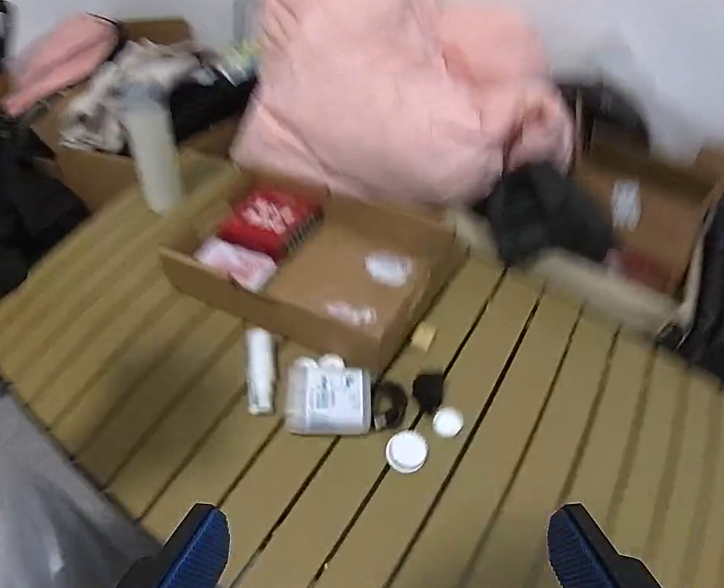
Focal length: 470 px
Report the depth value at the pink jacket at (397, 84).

Approximately 24.4 in.

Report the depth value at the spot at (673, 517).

Approximately 15.2 in.

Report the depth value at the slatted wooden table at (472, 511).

Approximately 15.8 in.

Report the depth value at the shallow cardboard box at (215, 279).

Approximately 20.9 in.

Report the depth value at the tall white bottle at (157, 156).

Approximately 25.4 in.

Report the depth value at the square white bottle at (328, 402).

Approximately 17.1 in.

